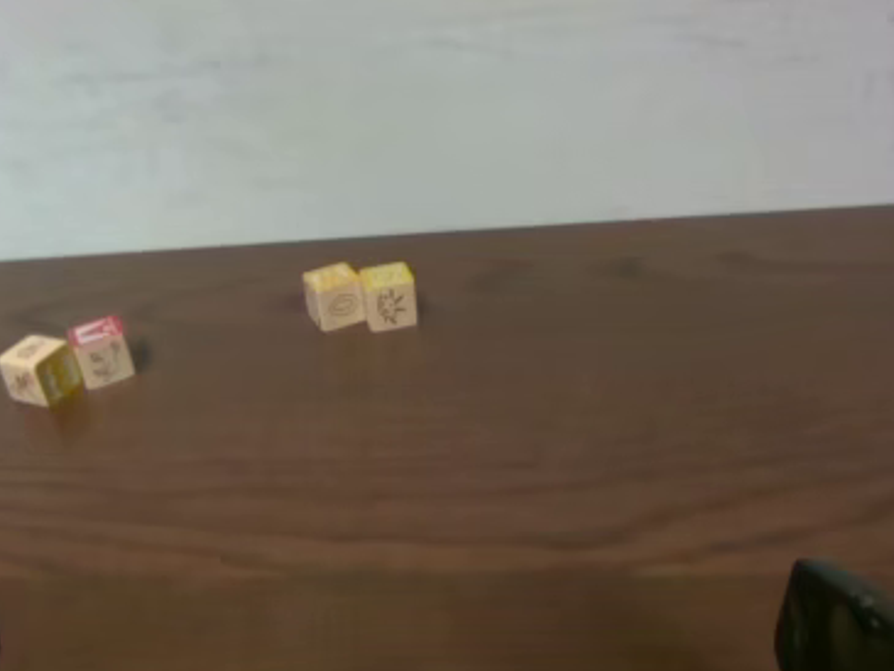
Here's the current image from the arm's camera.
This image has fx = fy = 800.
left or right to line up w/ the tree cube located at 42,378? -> left
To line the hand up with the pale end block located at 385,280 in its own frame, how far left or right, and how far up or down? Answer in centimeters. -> right 0.7; down 9.4
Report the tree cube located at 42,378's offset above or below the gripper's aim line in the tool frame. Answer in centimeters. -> down 13.3
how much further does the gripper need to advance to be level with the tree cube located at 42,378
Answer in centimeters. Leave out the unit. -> 32.4
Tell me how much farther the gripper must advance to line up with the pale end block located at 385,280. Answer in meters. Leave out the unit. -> 0.380
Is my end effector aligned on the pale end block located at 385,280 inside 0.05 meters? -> nope
